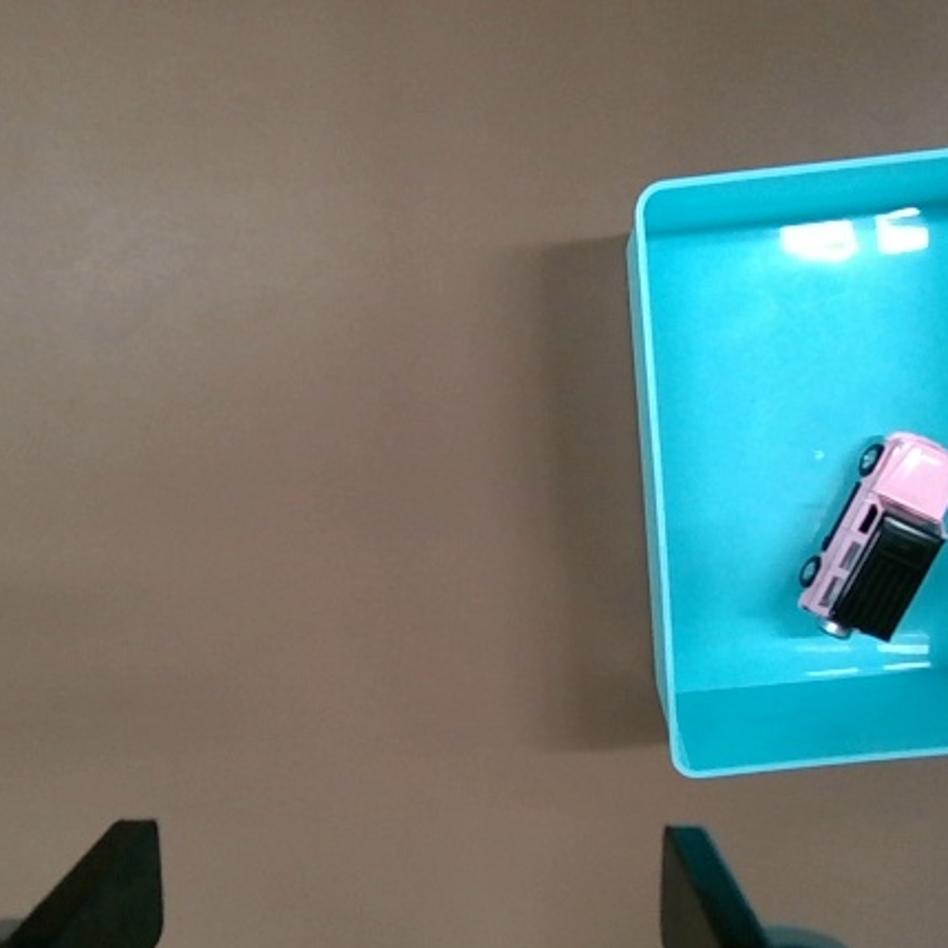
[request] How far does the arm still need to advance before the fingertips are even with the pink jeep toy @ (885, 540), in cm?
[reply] Something like 33.9 cm.
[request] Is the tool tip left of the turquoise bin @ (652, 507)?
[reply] yes
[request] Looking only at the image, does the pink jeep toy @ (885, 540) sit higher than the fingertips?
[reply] Yes.
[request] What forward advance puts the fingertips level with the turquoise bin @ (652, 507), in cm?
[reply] Approximately 29.7 cm.
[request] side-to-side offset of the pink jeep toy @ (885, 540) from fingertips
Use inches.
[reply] Just about 10.0 in to the right.
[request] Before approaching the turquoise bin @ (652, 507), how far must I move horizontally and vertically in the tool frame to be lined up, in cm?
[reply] You'd move 10.8 cm to the right and 4.0 cm up.
